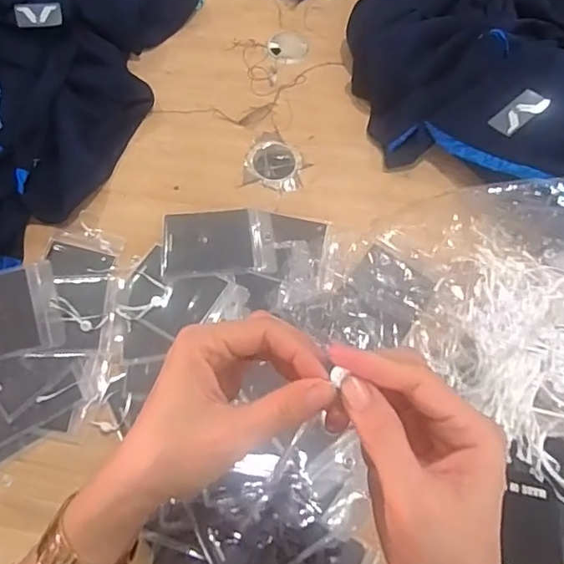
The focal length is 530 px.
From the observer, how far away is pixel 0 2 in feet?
1.775

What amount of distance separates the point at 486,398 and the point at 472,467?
0.295 m

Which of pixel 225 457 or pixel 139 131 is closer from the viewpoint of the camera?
pixel 225 457

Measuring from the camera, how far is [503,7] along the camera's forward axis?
2.177 feet

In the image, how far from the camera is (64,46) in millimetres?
598

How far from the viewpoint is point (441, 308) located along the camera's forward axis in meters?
0.577

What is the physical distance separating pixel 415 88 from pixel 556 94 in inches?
5.74

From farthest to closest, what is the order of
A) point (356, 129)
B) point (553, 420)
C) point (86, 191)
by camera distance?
point (356, 129) → point (86, 191) → point (553, 420)

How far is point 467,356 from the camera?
562 mm

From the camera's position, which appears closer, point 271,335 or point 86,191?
point 271,335

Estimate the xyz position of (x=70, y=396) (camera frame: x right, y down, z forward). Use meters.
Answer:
(-0.212, 0.109, 0.534)

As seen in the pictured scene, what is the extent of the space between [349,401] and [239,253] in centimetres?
34.2

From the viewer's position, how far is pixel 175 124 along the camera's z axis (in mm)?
661

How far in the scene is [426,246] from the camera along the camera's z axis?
0.586 m

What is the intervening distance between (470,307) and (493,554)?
1.057ft

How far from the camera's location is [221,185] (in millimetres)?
638

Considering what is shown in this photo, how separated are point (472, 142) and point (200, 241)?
327 millimetres

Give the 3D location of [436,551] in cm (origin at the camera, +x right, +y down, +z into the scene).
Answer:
(6.1, 10.8, 26.2)

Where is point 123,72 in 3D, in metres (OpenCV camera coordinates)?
(-0.204, -0.270, 0.627)

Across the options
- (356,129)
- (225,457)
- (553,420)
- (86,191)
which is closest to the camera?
(225,457)

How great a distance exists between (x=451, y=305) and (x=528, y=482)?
0.526 ft

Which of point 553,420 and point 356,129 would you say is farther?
point 356,129

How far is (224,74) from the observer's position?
27.54 inches
